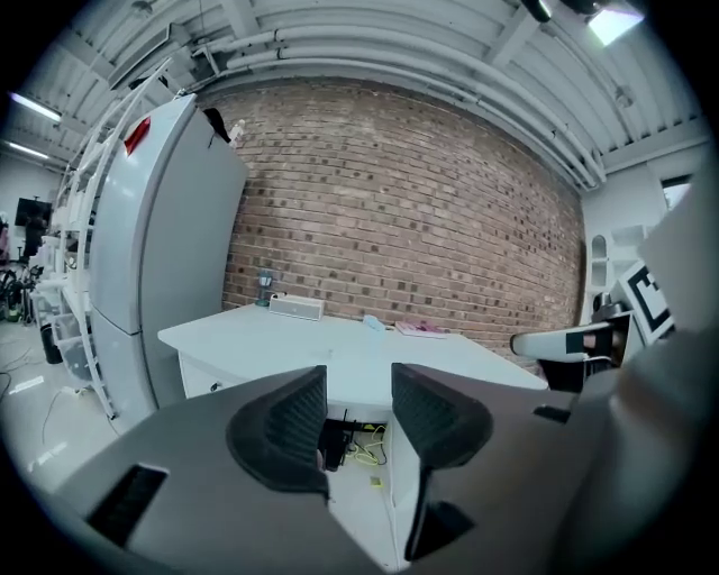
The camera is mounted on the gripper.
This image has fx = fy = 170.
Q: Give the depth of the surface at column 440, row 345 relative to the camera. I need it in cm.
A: I'd estimate 68.8cm.
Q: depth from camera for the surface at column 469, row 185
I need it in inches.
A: 36.2in or so.
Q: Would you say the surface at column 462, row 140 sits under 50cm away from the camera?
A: No
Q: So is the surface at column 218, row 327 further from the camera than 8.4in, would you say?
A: Yes
